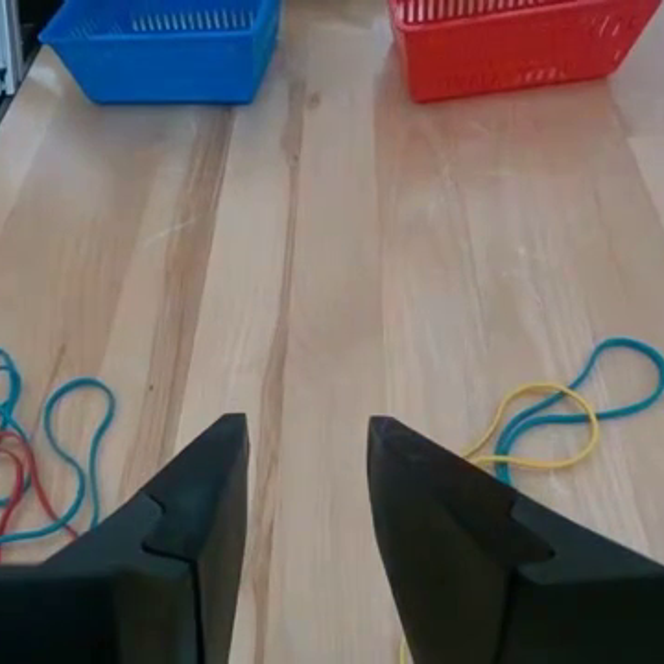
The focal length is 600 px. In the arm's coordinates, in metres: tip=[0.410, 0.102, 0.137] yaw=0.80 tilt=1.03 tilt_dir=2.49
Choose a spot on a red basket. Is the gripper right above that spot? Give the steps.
Red basket: at (480, 47)
Spot straight below the gripper: (358, 618)
Error right in the image ≈ 0.103 m
Error up in the image ≈ 0.295 m
Image right, in the arm's axes = (cos(yaw), sin(yaw)) = (cos(0.80), sin(0.80)) = (0.697, 0.717)
Image up, in the arm's axes = (-sin(yaw), cos(yaw)) = (-0.717, 0.697)
Move = error right × image right + error up × image up = 0.103 × (0.697, 0.717) + 0.295 × (-0.717, 0.697) = (-0.140, 0.279) m
New position = tip + move = (0.410, 0.102) + (-0.140, 0.279) = (0.270, 0.381) m
Distance to move = √((-0.140)² + 0.279²) = 0.312 m
Lined up (within 0.02 m)? 0.312 ≥ 0.02, so no
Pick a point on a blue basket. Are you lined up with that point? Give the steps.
Blue basket: at (152, 52)
Spot straight below the gripper: (358, 618)
Error right in the image ≈ -0.096 m
Error up in the image ≈ 0.329 m
Image right, in the arm's axes = (cos(yaw), sin(yaw)) = (cos(0.80), sin(0.80)) = (0.697, 0.717)
Image up, in the arm's axes = (-sin(yaw), cos(yaw)) = (-0.717, 0.697)
Move = error right × image right + error up × image up = -0.096 × (0.697, 0.717) + 0.329 × (-0.717, 0.697) = (-0.303, 0.160) m
New position = tip + move = (0.410, 0.102) + (-0.303, 0.160) = (0.107, 0.262) m
Distance to move = √((-0.303)² + 0.160²) = 0.343 m
Lined up (within 0.02 m)? 0.343 ≥ 0.02, so no
